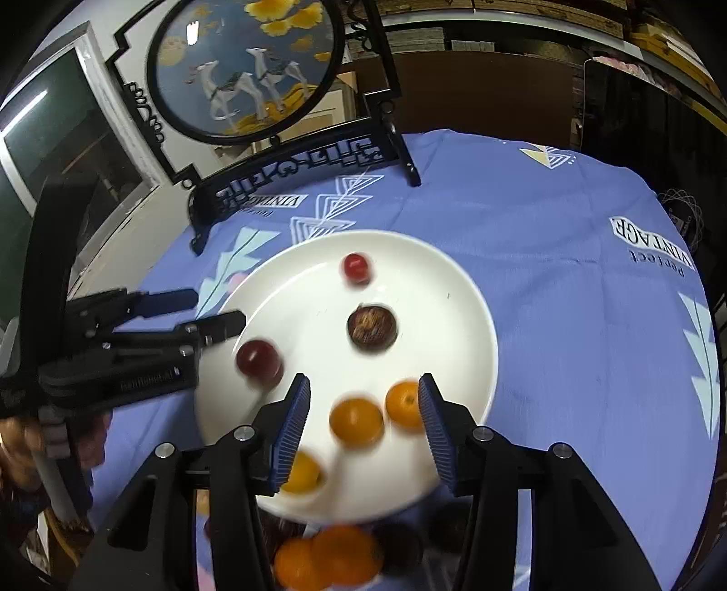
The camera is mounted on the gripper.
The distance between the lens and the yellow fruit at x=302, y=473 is 15cm.
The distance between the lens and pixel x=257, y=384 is 23cm.
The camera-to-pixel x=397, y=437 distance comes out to 18cm.
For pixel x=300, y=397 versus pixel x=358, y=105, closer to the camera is pixel x=300, y=397.
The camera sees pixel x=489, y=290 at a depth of 24cm.
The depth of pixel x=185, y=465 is 6cm.
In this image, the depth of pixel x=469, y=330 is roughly 20cm.
